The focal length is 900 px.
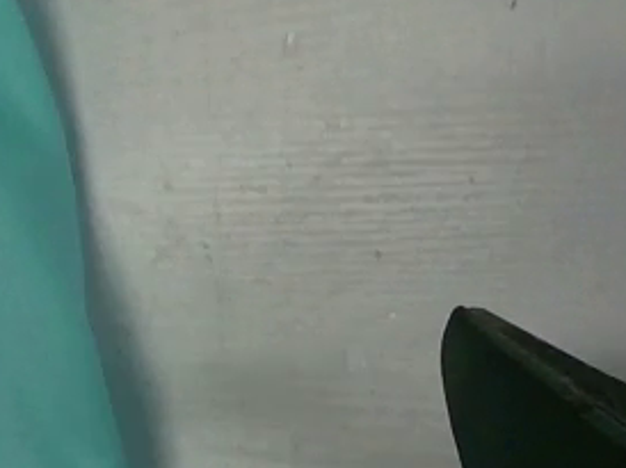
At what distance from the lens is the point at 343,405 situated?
21.8 centimetres

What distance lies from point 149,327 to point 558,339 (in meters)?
0.098

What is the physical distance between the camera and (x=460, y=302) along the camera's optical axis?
8.41 inches

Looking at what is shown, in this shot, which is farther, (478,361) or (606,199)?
(606,199)

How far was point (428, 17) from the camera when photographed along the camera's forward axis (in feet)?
0.717

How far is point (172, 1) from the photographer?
0.766ft

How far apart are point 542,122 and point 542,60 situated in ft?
0.047

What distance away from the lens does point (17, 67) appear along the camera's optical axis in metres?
0.238

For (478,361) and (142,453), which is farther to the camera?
(142,453)

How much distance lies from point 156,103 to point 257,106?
0.091 ft

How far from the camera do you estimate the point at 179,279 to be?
0.751 ft

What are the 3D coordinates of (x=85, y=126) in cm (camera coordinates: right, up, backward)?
(-6.1, 2.9, -23.7)

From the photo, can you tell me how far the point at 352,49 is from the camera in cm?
22.2

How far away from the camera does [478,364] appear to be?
0.433 feet

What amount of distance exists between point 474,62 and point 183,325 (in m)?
0.095

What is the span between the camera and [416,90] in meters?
0.218

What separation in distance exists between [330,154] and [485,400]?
0.104 meters

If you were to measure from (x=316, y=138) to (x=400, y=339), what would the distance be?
0.172 feet

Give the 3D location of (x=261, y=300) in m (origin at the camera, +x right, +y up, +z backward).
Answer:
(-0.013, -0.016, -0.224)

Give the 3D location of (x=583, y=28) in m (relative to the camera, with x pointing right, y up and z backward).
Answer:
(0.061, 0.047, -0.211)
